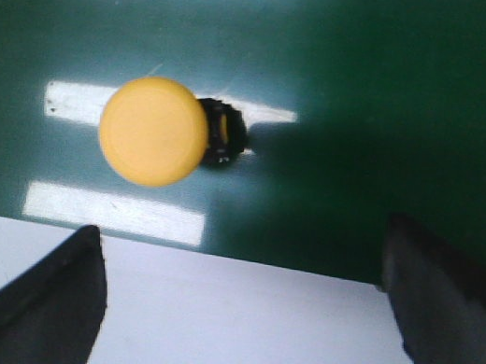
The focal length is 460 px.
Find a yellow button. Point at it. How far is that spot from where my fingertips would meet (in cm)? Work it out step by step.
Where the fingertips would meet: at (251, 255), depth ≈ 11.7 cm
Yellow button: at (152, 132), depth ≈ 13.5 cm
Ahead = object depth − fingertip depth = 13.5 − 11.7 = 1.8 cm
Right of the fingertips ≈ -2.8 cm
Down from the fingertips ≈ -3.1 cm
Straight-line distance = √(ahead² + right² + down²) = √(1.8² + (-2.8)² + (-3.1)²) = 4.5 cm
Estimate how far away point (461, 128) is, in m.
0.216
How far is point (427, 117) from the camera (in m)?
0.218
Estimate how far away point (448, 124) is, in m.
0.217
